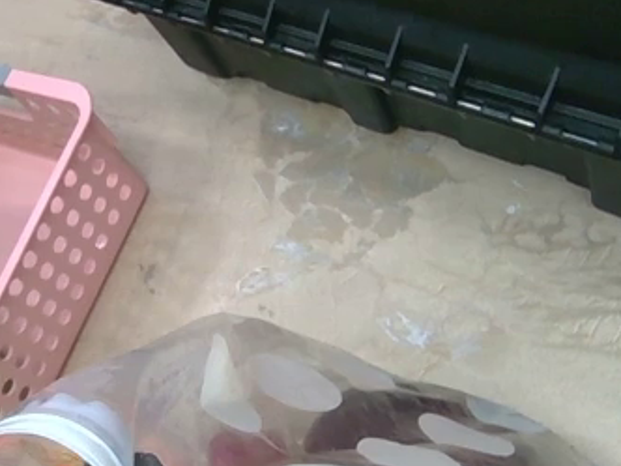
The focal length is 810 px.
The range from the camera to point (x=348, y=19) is 31.2 centimeters.
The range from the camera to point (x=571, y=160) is 36.2 centimeters.
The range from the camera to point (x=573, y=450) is 34.2 centimeters.
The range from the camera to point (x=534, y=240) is 38.6 centimeters.
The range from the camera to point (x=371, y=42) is 31.3 centimeters.
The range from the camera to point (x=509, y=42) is 28.4 centimeters.
